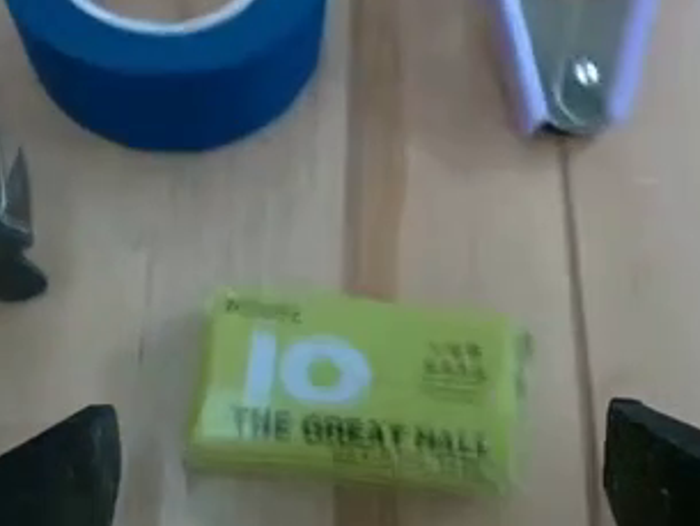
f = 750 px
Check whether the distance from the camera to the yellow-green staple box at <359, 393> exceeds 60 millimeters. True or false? True.
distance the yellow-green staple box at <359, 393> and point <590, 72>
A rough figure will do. That's roughly 82 millimeters.
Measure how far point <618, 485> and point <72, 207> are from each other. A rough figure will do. Roughly 104 millimeters.
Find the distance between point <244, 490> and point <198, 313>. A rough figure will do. Close to 33 millimeters.
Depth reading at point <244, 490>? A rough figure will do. It's 122 millimeters away.
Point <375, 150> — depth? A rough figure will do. Approximately 151 millimeters.
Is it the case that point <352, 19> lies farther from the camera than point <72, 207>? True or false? True.
